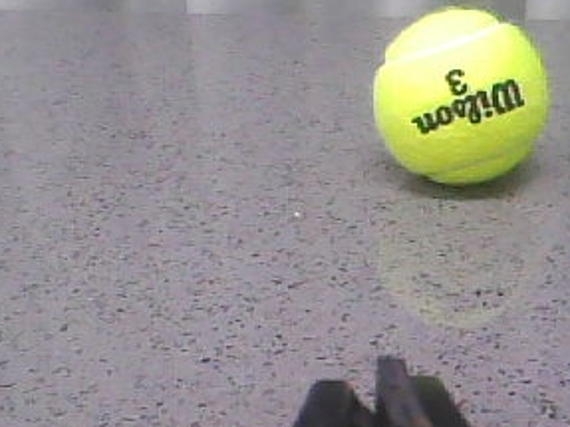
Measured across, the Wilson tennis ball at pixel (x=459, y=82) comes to 6.6 cm.
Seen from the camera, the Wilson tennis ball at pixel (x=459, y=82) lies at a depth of 35.2 cm.
